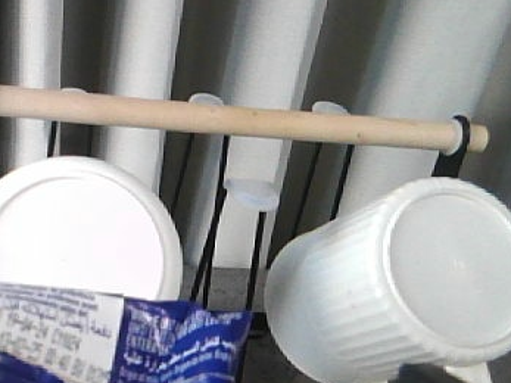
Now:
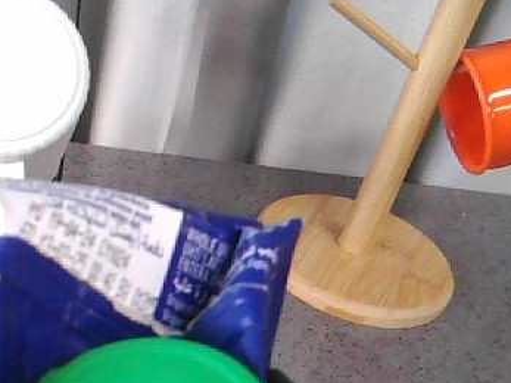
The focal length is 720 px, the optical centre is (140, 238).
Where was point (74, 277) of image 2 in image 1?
moved
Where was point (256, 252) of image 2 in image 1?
moved
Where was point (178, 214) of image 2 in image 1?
moved
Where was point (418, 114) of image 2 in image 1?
out of view
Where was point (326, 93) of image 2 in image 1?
out of view
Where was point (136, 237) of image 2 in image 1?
moved
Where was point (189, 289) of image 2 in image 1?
moved
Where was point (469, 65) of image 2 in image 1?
out of view
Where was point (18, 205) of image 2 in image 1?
moved
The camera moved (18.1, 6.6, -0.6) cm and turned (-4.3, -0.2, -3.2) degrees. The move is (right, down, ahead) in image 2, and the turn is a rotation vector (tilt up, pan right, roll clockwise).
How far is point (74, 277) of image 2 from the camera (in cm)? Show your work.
Same point in image 1: it moved, so can't triangulate
Depth by eye ≈ 9.4 cm
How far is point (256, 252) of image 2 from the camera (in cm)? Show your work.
Same point in image 1: it moved, so can't triangulate
Depth by eye ≈ 9.8 cm
